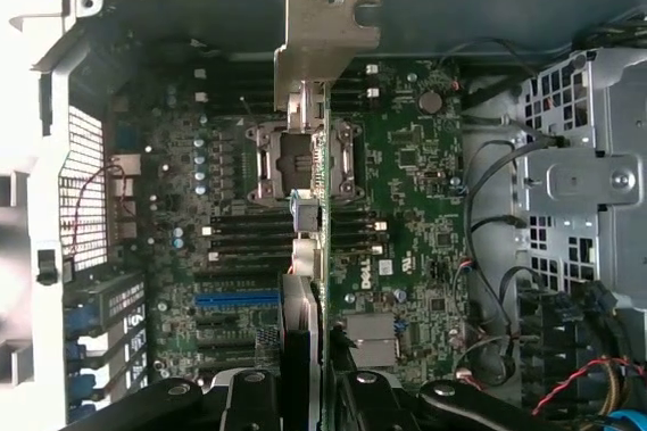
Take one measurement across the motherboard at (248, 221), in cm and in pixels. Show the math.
True span ≈ 29.7 cm
Edge pixels: (120, 221), (461, 223)
Span in the image = √((461 − 120)² + (223 − 221)²) = 341 px
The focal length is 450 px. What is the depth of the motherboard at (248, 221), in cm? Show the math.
Depth = focal length × true span / span in the image = 450 × 29.7 / 341 = 39.2 cm
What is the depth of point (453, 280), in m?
0.39
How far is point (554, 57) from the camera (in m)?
0.40
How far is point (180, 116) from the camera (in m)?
0.39
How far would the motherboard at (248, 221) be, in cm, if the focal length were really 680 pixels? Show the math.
Depth = focal length × true span / span in the image = 680 × 29.7 / 341 = 59.2 cm
